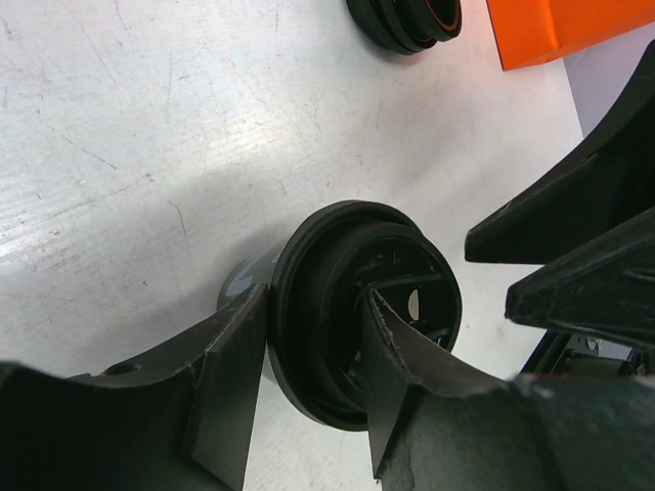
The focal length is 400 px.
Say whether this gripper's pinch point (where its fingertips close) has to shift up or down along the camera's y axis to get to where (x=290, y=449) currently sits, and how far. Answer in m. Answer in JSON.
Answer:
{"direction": "down", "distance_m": 0.105}

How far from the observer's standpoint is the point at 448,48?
368mm

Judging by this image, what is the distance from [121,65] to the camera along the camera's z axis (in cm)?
19.6

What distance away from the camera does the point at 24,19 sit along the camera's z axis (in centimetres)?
17.3

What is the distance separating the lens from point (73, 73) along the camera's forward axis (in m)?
0.184

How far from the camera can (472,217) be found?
14.85 inches

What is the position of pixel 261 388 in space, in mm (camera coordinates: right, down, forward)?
(-37, 81, 235)

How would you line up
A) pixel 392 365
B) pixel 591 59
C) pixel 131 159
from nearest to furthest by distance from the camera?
pixel 392 365 → pixel 131 159 → pixel 591 59

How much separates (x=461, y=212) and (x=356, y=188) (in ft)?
0.421

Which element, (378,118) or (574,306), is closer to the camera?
(574,306)

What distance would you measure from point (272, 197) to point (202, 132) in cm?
5.5

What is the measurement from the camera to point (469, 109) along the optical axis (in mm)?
384

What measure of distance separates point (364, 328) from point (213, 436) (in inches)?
2.08

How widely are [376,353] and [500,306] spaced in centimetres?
34.7

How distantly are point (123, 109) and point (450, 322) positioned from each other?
0.183 m

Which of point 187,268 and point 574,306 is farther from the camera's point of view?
point 187,268

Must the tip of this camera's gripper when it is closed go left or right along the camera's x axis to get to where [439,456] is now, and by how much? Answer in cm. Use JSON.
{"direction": "right", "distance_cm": 2.0}

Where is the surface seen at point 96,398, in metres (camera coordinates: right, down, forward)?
(-0.025, 0.016, 0.043)

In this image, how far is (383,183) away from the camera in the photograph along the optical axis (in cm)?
30.6

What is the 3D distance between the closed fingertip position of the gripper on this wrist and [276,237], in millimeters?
104

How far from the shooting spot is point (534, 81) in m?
0.474

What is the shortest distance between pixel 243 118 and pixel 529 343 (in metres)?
0.380

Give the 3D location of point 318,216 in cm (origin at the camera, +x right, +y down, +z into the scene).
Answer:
(-0.2, -1.3, 15.1)

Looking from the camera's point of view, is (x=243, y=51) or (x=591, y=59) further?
(x=591, y=59)

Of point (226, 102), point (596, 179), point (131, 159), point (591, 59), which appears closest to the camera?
point (596, 179)

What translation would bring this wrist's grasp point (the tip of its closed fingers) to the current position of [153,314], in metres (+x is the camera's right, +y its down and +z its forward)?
(-0.081, 0.015, 0.051)

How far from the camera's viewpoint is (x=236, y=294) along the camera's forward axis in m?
0.200
